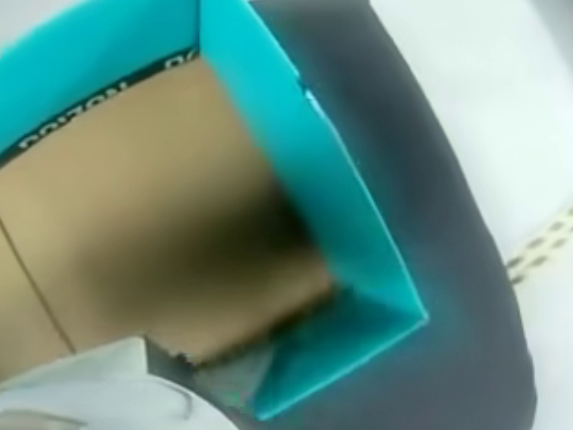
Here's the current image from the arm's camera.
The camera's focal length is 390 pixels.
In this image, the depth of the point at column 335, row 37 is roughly 38.8 centimeters.
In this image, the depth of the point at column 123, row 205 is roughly 33.0 centimeters.
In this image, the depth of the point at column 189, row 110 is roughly 34.7 centimeters.
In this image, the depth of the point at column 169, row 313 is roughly 33.2 centimeters.
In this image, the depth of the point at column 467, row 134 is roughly 132.4 centimeters.
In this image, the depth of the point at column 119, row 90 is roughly 33.0 centimeters.
